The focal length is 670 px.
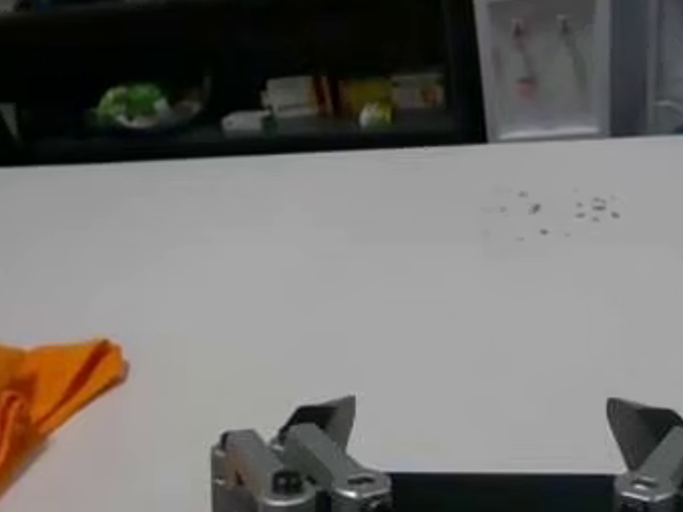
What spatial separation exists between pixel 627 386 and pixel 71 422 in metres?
0.355

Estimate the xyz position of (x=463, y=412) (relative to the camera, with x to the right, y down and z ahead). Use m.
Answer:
(0.072, 0.093, 0.387)

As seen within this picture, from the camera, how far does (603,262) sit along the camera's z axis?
1.591ft

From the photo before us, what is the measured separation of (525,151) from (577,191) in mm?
111

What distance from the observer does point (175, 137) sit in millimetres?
1991

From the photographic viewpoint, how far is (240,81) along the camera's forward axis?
2.097 meters

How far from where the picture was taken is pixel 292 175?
747 mm

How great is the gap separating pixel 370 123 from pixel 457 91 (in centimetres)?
24.3

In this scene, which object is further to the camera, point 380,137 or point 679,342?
point 380,137

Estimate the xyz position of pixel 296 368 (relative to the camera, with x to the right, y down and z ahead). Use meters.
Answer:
(-0.029, 0.076, 0.459)

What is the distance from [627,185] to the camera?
1.893ft

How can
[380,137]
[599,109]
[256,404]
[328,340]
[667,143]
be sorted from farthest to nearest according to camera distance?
[380,137]
[599,109]
[667,143]
[328,340]
[256,404]

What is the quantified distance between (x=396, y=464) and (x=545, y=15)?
1.287 metres

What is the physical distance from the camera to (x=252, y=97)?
2112mm

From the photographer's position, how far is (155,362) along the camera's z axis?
19.79 inches

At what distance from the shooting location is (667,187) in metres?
0.558

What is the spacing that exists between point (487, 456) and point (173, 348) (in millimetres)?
258

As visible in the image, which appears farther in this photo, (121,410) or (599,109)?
(599,109)

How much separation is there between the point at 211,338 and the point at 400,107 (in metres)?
1.438

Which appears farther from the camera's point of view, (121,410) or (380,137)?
(380,137)

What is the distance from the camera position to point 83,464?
1.398ft

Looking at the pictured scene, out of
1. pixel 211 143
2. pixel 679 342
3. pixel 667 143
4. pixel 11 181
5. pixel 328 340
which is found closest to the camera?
pixel 679 342

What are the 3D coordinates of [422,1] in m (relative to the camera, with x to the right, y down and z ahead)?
(0.224, -0.693, 1.799)
